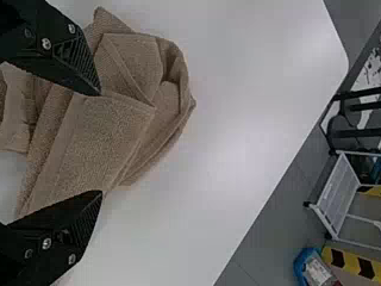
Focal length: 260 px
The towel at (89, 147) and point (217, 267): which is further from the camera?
point (217, 267)
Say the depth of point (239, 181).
444mm
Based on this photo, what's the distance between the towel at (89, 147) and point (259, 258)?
1579mm
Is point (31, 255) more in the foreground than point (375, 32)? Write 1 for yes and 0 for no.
1
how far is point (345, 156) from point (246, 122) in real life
2025mm
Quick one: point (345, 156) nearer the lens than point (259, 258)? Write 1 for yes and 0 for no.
0
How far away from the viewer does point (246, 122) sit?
457mm
